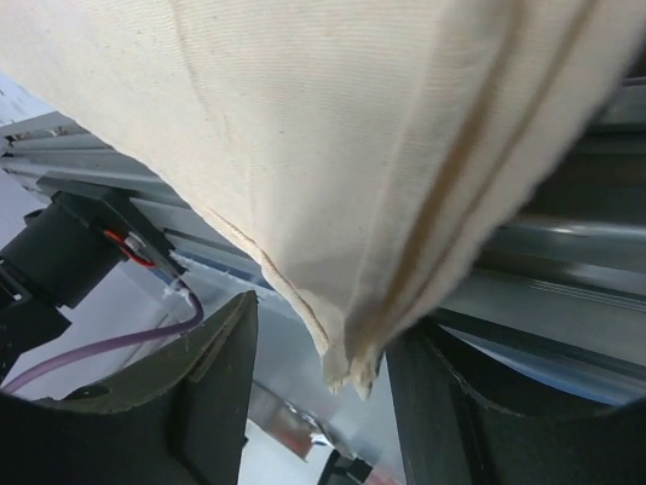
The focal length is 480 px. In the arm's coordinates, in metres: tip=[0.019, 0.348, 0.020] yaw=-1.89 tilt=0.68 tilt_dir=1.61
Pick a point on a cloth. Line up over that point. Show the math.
Cloth: pixel (355, 108)
Where the gripper would land: (321, 305)
Gap right in the picture ≈ 0.001 m
Gap up in the picture ≈ 0.079 m
Picture right, in the arm's axes = (cos(yaw), sin(yaw)) = (cos(-1.89), sin(-1.89)) = (-0.314, -0.949)
Picture up, in the arm's axes = (-sin(yaw), cos(yaw)) = (0.949, -0.314)
Move = gap right × picture right + gap up × picture up = 0.001 × (-0.314, -0.949) + 0.079 × (0.949, -0.314) = (0.075, -0.026) m
New position = tip + move = (0.019, 0.348) + (0.075, -0.026) = (0.094, 0.322) m
Distance to move = √(0.075² + (-0.026)²) = 0.079 m
Lined up to begin with (within 0.02 m)? 0.079 ≥ 0.02, so no
